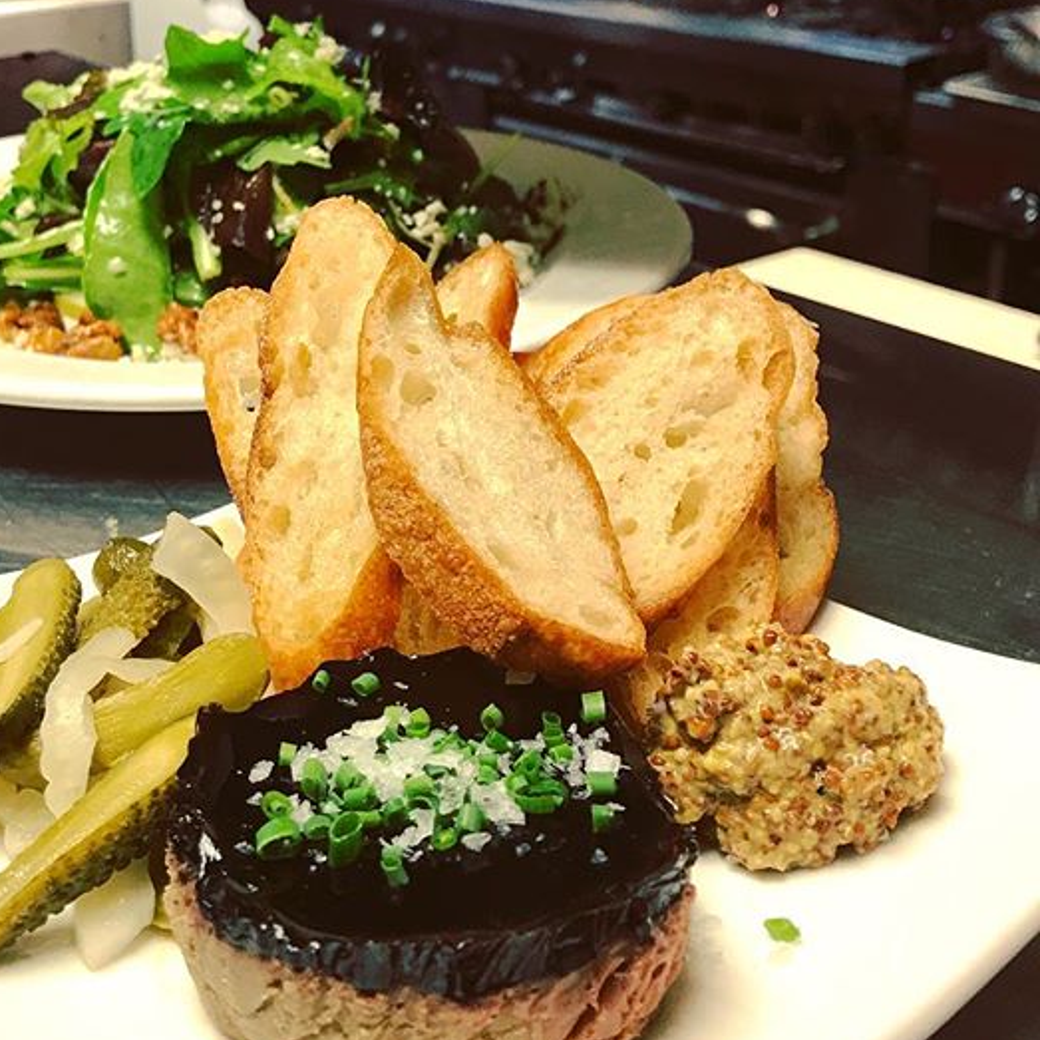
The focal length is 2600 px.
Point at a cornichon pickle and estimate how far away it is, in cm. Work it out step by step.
Pixel: (160, 704)
Endpoints: (2, 776), (263, 655)
Size in the image = √((263 - 2)² + (776 - 655)²) = 288 px
Physical size ≈ 4.4 cm
Depth = focal length × physical size / size in the image = 2600 × 4.4 / 288 = 39.7 cm
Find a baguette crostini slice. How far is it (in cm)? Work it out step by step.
Pixel: (317, 454)
Endpoints: (305, 677), (329, 199)
Size in the image = √((329 - 305)² + (677 - 199)²) = 479 px
Physical size ≈ 8.0 cm
Depth = focal length × physical size / size in the image = 2600 × 8.0 / 479 = 43.4 cm
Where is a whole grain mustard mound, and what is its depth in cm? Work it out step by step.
Pixel: (792, 748)
Endpoints: (649, 726), (941, 770)
Size in the image = √((941 - 649)² + (770 - 726)²) = 295 px
Physical size ≈ 4.4 cm
Depth = focal length × physical size / size in the image = 2600 × 4.4 / 295 = 38.8 cm
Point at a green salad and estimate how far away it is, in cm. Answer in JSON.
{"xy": [219, 179], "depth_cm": 66.9}
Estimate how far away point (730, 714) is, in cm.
38.7
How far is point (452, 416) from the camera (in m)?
0.412
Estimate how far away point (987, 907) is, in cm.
37.0
